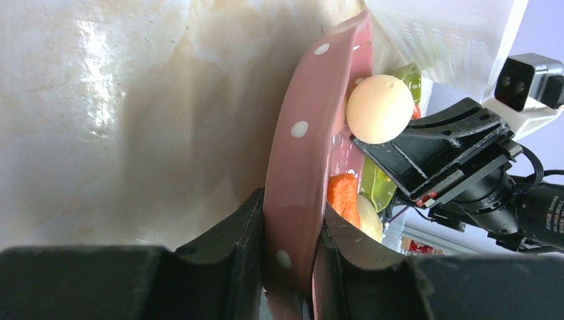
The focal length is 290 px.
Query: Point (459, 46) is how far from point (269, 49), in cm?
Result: 15.2
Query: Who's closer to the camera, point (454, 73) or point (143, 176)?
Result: point (143, 176)
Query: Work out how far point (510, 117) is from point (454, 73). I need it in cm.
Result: 6.4
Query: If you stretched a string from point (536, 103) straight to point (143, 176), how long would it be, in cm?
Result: 30.9
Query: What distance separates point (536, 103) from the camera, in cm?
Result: 24.6
